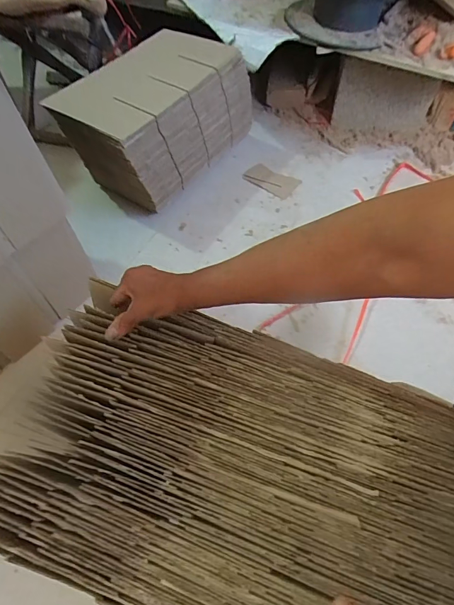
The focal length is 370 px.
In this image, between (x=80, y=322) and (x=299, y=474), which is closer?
(x=299, y=474)

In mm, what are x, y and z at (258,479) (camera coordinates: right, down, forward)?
(31, 175, 370)

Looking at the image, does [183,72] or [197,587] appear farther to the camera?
[183,72]

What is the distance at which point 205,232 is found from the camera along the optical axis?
807mm

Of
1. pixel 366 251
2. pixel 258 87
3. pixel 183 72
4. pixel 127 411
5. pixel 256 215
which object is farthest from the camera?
pixel 258 87

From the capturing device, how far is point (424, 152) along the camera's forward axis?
940 mm

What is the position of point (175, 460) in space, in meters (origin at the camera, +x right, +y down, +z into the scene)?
(-0.052, 0.161, 0.381)

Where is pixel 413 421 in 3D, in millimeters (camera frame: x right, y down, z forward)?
(199, 127, 398)

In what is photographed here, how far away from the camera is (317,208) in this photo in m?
0.86

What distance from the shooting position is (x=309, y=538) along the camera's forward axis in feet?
1.13

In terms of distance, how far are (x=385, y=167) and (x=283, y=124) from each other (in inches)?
12.15

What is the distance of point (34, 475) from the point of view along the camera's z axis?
37.5 centimetres

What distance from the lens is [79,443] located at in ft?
1.28

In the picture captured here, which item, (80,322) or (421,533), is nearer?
(421,533)

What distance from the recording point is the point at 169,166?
734mm

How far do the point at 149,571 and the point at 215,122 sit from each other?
2.524 ft

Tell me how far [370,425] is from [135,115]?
618 mm

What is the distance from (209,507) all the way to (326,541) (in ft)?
0.37

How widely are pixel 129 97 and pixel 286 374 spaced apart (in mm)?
562

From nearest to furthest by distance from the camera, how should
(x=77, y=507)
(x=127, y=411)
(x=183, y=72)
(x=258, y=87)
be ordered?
1. (x=77, y=507)
2. (x=127, y=411)
3. (x=183, y=72)
4. (x=258, y=87)

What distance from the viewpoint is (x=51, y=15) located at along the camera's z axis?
0.69 meters

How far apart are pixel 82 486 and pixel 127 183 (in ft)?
1.85

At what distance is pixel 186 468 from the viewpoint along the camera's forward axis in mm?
377
